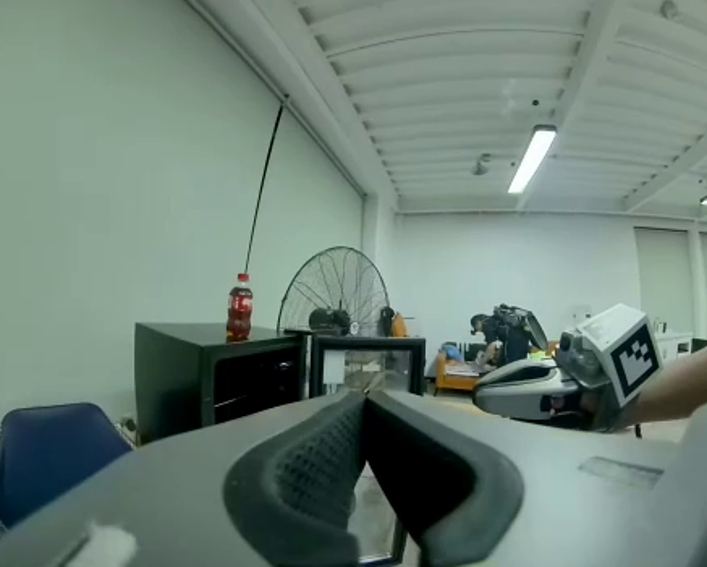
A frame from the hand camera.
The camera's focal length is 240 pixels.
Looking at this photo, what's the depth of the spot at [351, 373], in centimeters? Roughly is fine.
~74 centimeters
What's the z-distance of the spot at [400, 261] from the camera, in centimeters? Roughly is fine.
~366 centimeters
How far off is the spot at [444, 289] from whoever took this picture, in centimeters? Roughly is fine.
~340 centimeters
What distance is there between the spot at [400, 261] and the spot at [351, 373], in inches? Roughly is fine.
~121 inches
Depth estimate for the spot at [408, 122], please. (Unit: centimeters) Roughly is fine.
~201 centimeters
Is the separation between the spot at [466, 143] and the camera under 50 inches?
no
